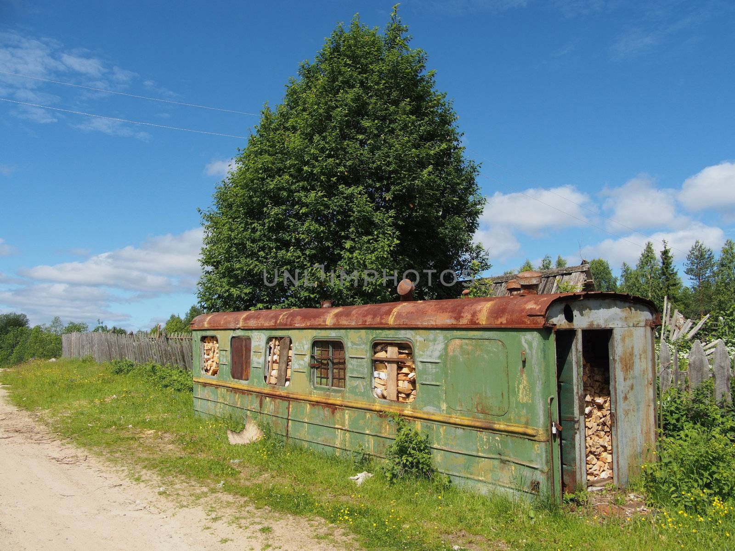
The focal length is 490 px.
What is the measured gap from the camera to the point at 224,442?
9617 millimetres

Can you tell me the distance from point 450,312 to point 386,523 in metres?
2.78

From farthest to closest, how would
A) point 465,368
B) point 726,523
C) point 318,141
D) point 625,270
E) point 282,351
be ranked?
1. point 625,270
2. point 318,141
3. point 282,351
4. point 465,368
5. point 726,523

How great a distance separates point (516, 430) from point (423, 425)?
4.94 feet

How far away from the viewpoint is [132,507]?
6500mm

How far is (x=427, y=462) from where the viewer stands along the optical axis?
22.1 ft

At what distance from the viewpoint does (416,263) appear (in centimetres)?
1667

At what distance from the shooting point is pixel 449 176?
16719 mm

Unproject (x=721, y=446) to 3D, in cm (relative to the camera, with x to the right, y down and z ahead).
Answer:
(421, 204, 585)

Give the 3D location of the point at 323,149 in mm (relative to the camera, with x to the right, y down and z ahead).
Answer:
(-1310, -3765, 14688)

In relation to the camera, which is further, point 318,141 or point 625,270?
point 625,270

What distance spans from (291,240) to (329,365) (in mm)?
6811

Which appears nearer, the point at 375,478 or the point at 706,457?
the point at 706,457

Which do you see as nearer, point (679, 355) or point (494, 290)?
point (679, 355)

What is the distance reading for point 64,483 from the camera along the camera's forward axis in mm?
7527

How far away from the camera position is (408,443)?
6.89 metres

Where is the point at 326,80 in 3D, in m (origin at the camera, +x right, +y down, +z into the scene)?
(-1.32, -6.32, 15.95)

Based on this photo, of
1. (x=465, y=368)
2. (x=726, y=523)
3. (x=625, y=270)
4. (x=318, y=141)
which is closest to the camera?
(x=726, y=523)

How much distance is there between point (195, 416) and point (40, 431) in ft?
11.0

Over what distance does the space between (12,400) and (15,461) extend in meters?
8.69

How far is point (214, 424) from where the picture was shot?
10.8 m

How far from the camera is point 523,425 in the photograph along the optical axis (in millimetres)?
5797

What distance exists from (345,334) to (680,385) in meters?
5.49
